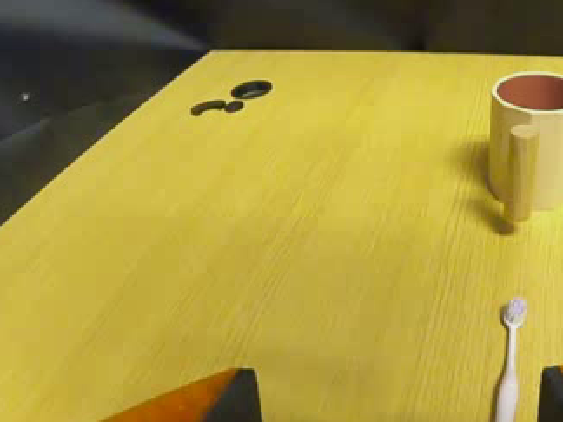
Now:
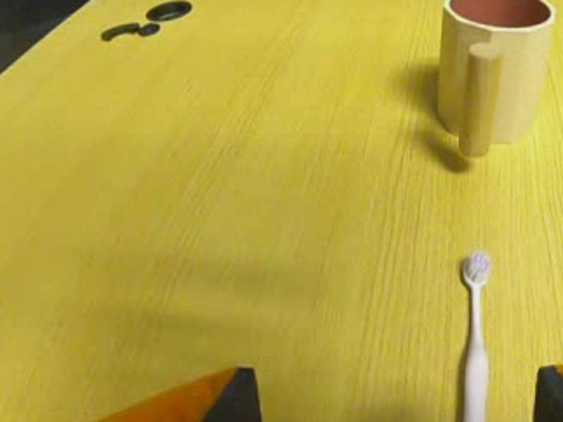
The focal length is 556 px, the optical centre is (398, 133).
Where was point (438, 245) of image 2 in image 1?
[483, 295]
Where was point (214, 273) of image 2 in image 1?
[290, 316]
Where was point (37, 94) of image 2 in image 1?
[131, 159]
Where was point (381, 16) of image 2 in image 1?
[441, 97]
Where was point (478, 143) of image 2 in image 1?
[521, 210]
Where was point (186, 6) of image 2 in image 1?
[267, 85]
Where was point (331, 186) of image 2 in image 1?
[393, 246]
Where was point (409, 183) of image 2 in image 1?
[461, 243]
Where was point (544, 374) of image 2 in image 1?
[549, 374]
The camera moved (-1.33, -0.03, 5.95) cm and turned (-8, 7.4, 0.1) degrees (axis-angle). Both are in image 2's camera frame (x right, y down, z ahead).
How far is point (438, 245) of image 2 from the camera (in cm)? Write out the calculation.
In image 1: (483, 295)
Lens distortion: too large to triangulate
Depth by eye: about 31.3 cm
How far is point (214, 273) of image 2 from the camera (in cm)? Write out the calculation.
In image 1: (290, 316)
Lens distortion: too large to triangulate
Depth by eye: about 29.0 cm
